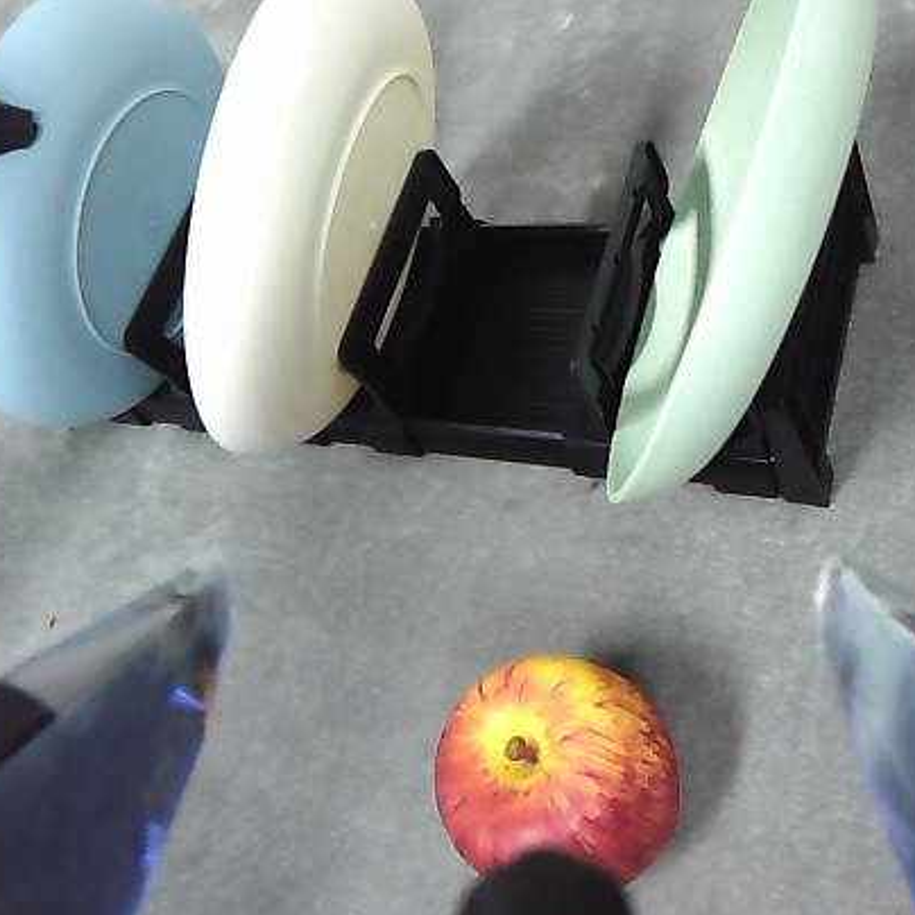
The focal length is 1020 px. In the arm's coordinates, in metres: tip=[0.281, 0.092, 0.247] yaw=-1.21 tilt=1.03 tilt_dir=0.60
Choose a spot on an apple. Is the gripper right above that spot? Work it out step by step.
Apple: pixel (553, 762)
Spot straight below the gripper: (799, 895)
Gap right in the picture: about -0.057 m
Gap up in the picture: about 0.028 m
Picture right, in the arm's axes = (cos(yaw), sin(yaw)) = (cos(-1.21), sin(-1.21)) = (0.353, -0.936)
Picture up, in the arm's axes = (-sin(yaw), cos(yaw)) = (0.936, 0.353)
Move = gap right * picture right + gap up * picture up = -0.057 * (0.353, -0.936) + 0.028 * (0.936, 0.353) = (0.006, 0.063) m
Target = tip + move = (0.281, 0.092) + (0.006, 0.063) = (0.287, 0.155) m
Length of the move = sqrt(0.006^2 + 0.063^2) = 0.063 m
Lined up (within 0.02 m)? 0.063 >= 0.02, so no
